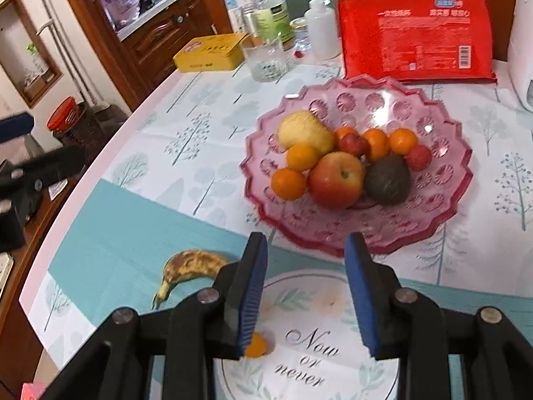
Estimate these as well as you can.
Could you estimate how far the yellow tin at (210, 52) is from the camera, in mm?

624 mm

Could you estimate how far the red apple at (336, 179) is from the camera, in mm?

327 mm

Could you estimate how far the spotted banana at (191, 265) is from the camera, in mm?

319 mm

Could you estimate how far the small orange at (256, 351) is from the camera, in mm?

253 mm

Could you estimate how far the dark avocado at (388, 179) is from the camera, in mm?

319 mm

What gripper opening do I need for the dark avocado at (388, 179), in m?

0.056 m

